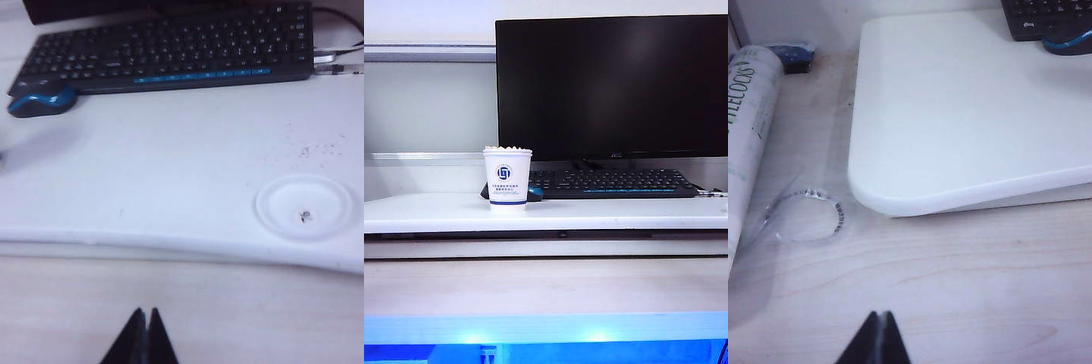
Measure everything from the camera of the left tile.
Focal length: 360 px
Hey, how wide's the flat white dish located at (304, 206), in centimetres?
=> Around 7.8 centimetres.
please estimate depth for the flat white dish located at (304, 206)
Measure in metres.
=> Around 0.276 metres.
